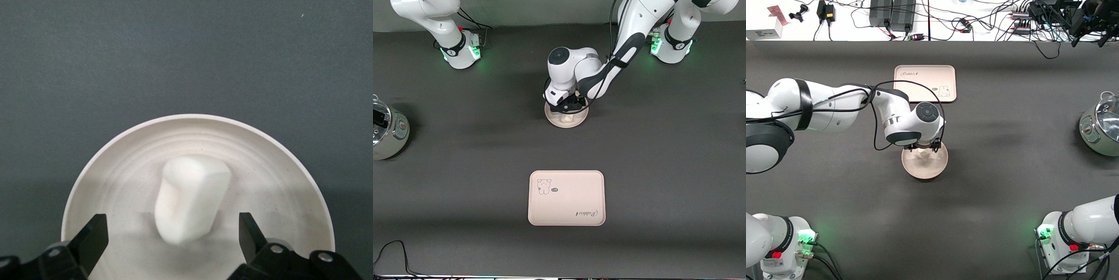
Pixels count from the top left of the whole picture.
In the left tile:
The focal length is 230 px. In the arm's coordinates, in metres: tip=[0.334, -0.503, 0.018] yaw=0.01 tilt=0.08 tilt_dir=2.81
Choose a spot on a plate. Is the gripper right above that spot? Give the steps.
Plate: pixel (116, 170)
Going straight down, the gripper lands at: (176, 220)
Error right in the image: about -0.047 m
Error up in the image: about 0.040 m
Image right, in the arm's axes = (cos(yaw), sin(yaw)) = (cos(0.01), sin(0.01)) = (1.000, 0.010)
Image up, in the arm's axes = (-sin(yaw), cos(yaw)) = (-0.010, 1.000)
Move = error right * image right + error up * image up = -0.047 * (1.000, 0.010) + 0.040 * (-0.010, 1.000) = (-0.047, 0.040) m
New position = tip + move = (0.334, -0.503) + (-0.047, 0.040) = (0.287, -0.463) m
Length of the move = sqrt((-0.047)^2 + 0.040^2) = 0.062 m
Lined up (within 0.02 m)? 0.062 >= 0.02, so no
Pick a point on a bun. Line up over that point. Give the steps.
Bun: pixel (191, 199)
Going straight down, the gripper lands at: (176, 220)
Error right in the image: about 0.012 m
Error up in the image: about 0.018 m
Image right, in the arm's axes = (cos(yaw), sin(yaw)) = (cos(0.01), sin(0.01)) = (1.000, 0.010)
Image up, in the arm's axes = (-sin(yaw), cos(yaw)) = (-0.010, 1.000)
Move = error right * image right + error up * image up = 0.012 * (1.000, 0.010) + 0.018 * (-0.010, 1.000) = (0.012, 0.018) m
New position = tip + move = (0.334, -0.503) + (0.012, 0.018) = (0.346, -0.485) m
Length of the move = sqrt(0.012^2 + 0.018^2) = 0.022 m
Lined up to begin with (within 0.02 m)? 0.022 >= 0.02, so no
